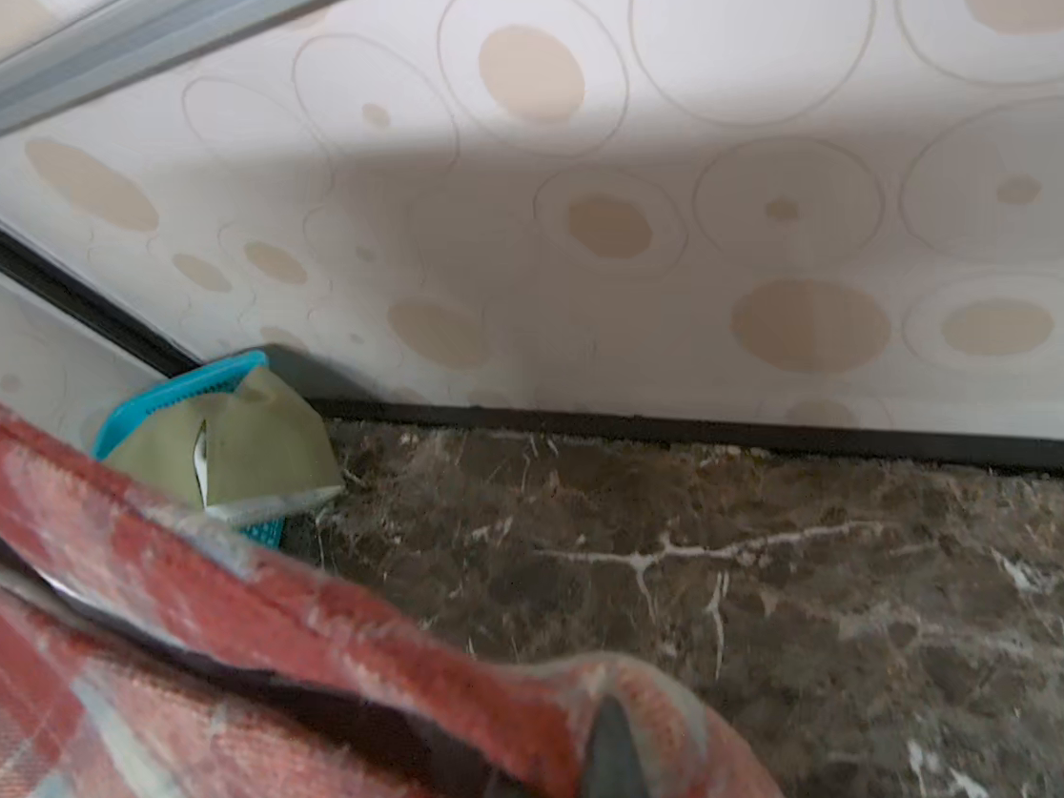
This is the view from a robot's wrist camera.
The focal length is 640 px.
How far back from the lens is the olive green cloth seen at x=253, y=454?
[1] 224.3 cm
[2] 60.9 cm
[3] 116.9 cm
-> 2
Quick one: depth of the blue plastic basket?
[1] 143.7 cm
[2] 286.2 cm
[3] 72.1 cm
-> 3
